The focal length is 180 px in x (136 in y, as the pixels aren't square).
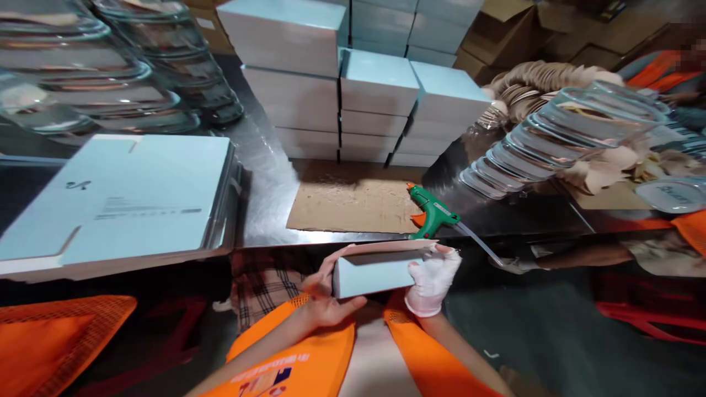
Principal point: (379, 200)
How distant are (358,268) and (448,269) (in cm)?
13.4

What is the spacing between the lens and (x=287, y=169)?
18.94 inches

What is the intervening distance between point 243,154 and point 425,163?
1.774 feet

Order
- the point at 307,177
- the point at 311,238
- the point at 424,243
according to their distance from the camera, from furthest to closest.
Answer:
1. the point at 307,177
2. the point at 311,238
3. the point at 424,243

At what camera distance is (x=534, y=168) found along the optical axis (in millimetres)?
420

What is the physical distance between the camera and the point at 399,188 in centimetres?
49.5

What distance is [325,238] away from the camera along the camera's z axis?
386 millimetres

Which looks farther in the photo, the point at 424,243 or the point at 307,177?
the point at 307,177

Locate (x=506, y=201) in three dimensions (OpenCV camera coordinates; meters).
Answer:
(0.398, 0.004, 0.549)

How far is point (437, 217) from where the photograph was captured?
429 mm

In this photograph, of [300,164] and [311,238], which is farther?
[300,164]

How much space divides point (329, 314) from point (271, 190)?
0.367m

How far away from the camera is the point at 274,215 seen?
1.311 feet

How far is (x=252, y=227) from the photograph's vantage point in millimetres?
380

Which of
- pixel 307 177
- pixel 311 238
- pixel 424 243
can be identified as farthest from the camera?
pixel 307 177

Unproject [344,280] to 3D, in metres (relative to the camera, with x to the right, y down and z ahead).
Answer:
(-0.047, 0.144, 0.235)

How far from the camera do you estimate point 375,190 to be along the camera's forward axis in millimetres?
480

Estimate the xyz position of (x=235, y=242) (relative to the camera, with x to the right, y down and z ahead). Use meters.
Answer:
(-0.294, 0.115, 0.359)

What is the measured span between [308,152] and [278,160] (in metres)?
0.104

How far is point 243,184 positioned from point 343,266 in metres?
0.391

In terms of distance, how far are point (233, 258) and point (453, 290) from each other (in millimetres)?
1306

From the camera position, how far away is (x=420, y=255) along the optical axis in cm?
30.1
